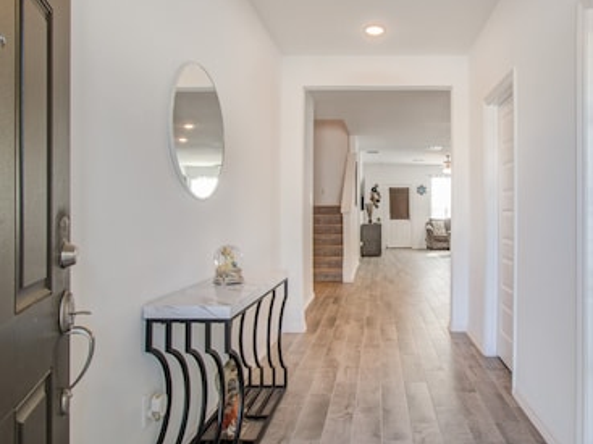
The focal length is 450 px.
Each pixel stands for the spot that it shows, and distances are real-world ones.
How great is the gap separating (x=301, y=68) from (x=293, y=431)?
307 cm

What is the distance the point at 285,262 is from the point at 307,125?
1.54 m

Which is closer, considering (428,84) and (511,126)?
(511,126)

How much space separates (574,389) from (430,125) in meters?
5.96

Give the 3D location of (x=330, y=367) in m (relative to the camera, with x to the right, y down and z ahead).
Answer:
(0.26, 1.03, 3.26)

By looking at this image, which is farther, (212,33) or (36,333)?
(212,33)

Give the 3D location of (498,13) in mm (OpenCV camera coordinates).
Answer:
(1378, -1423, 2872)

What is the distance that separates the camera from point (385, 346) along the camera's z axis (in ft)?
12.1

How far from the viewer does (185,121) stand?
2124mm

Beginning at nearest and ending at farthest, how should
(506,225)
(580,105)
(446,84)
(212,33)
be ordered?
(580,105) → (212,33) → (506,225) → (446,84)

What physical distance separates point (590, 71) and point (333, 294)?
4.85m

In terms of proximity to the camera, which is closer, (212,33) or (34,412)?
(34,412)

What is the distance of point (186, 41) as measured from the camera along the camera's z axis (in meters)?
2.18

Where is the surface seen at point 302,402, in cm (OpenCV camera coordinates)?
(6, 105, 269)

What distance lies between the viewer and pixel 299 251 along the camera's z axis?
4.20 m

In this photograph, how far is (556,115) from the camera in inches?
74.2

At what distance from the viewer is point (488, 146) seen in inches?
128

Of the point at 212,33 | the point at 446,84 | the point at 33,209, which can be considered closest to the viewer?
the point at 33,209

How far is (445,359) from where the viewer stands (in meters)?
3.30

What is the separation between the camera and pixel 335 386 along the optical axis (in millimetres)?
2893

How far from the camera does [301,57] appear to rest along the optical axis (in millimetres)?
4166

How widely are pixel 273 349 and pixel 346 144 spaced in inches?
202

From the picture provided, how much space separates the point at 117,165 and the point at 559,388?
2.00 meters
